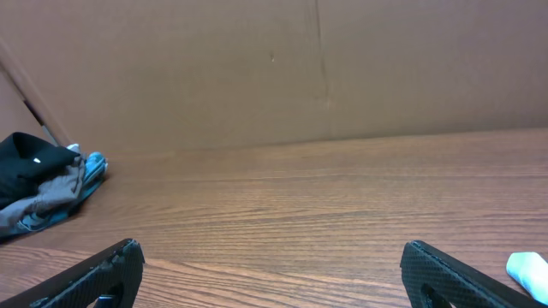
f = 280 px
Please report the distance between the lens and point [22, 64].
75.6 cm.
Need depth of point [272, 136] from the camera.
67.3 cm.
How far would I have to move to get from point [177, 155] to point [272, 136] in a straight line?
27.0 cm.
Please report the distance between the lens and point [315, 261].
33.0 cm.
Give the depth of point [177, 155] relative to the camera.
74.8 cm.
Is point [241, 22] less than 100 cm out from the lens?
Yes.
